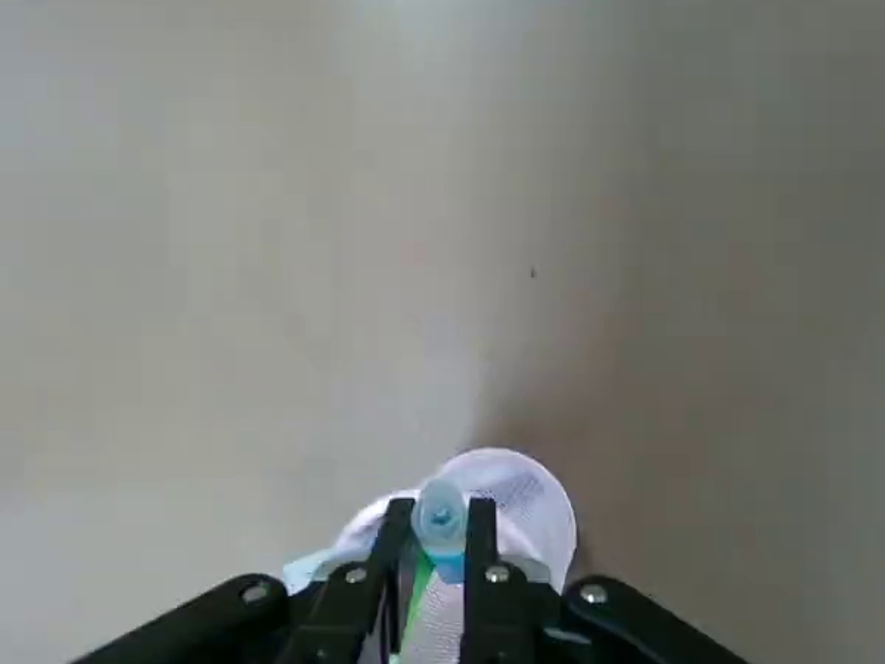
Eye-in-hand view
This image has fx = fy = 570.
How far does the camera sit from the pen at (441, 523)?
A: 29.9 cm
B: 60.8 cm
C: 123.5 cm
D: 14.7 cm
Answer: D
What's the left-right and up-down distance between where the gripper is pointing and the pen at (441, 523)?
Answer: Left: 0.0 cm, up: 0.6 cm
